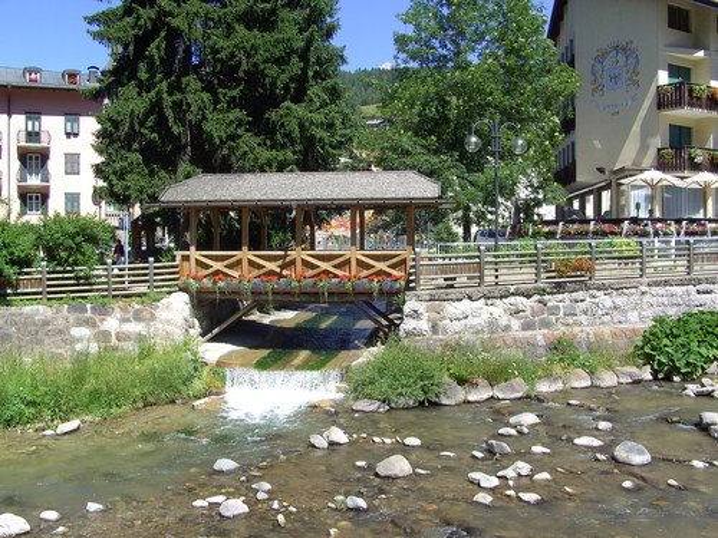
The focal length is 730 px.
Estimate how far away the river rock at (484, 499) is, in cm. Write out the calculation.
Endpoints: (473, 496), (492, 501)
Physical size ≈ 31.4 cm
Size in pixels = sqrt((492 - 473)^2 + (501 - 496)^2) = 20 px
Depth = focal length * physical size / size in pixels = 730 * 31.4 / 20 = 1146.1 cm
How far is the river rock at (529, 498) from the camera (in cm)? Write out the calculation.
Endpoints: (516, 496), (542, 499)
Physical size ≈ 40.0 cm
Size in pixels = sqrt((542 - 516)^2 + (499 - 496)^2) = 26 px
Depth = focal length * physical size / size in pixels = 730 * 40.0 / 26 = 1123.1 cm
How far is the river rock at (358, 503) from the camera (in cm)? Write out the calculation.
Endpoints: (345, 502), (368, 505)
Physical size ≈ 34.8 cm
Size in pixels = sqrt((368 - 345)^2 + (505 - 502)^2) = 23 px
Depth = focal length * physical size / size in pixels = 730 * 34.8 / 23 = 1104.5 cm
